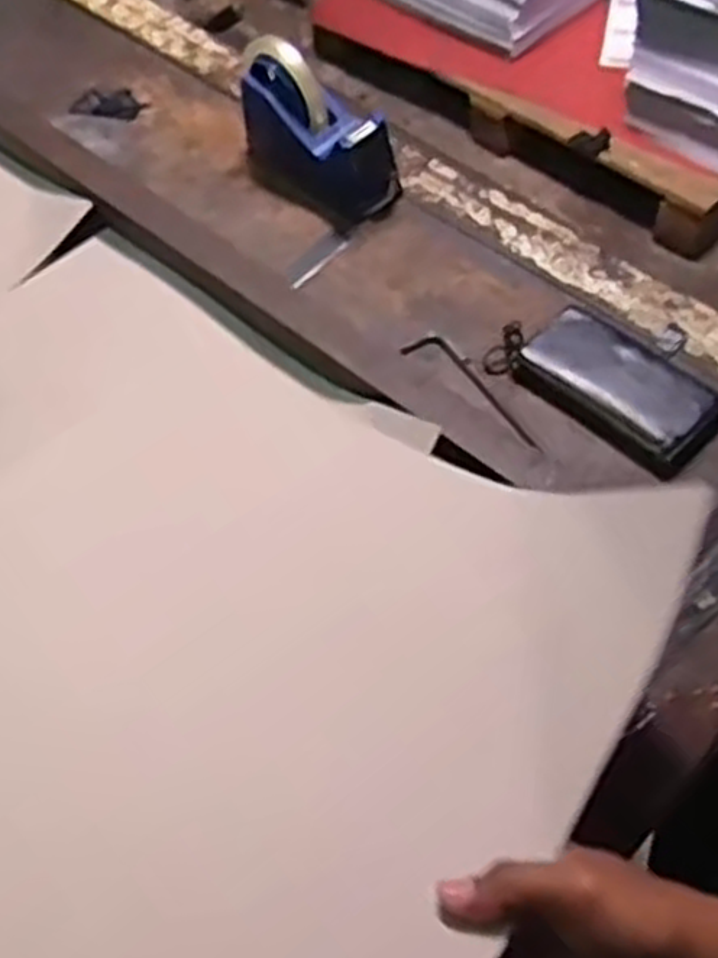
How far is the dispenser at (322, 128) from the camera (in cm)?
93.7
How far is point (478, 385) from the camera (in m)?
0.818
